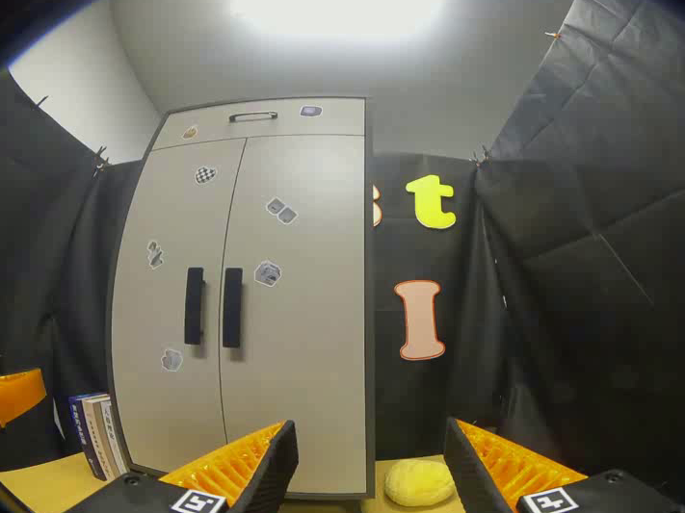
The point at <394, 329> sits 106.1 centimetres from the camera.
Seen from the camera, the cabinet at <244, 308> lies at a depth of 50.1 centimetres.
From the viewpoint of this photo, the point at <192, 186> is 57.8 centimetres away.
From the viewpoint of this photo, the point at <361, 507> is 47.7 centimetres away.
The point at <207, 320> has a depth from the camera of 49.5 centimetres.
